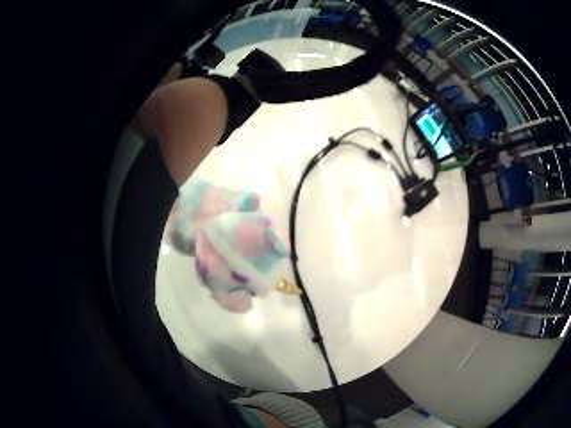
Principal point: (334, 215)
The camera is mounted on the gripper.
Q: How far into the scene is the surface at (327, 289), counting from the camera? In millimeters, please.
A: 188 mm
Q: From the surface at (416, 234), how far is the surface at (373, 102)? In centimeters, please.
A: 28.9 cm
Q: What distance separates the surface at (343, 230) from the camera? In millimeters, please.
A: 202 mm
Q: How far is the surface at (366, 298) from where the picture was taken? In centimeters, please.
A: 20.1 cm
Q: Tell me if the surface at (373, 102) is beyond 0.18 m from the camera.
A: yes
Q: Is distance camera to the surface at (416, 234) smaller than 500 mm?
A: yes
